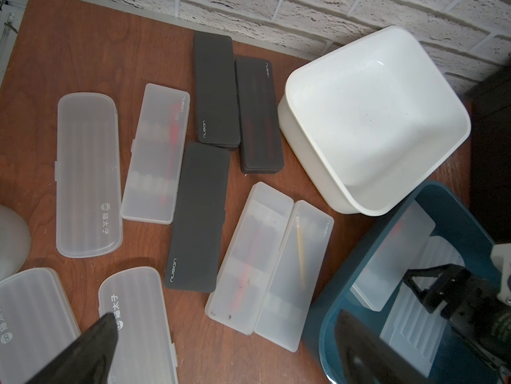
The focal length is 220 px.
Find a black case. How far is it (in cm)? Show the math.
Pixel: (199, 213)
Edges: (174, 214), (223, 221)
Size in the image = sqrt((223 - 174)**2 + (221 - 214)**2) = 49 px
Real size ~ 7.0 cm
Depth = focal length * real size / size in the image = 220 * 7.0 / 49 = 31.4 cm
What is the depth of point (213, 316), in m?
0.293
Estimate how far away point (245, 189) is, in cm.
36.3
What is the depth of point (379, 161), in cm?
43.6
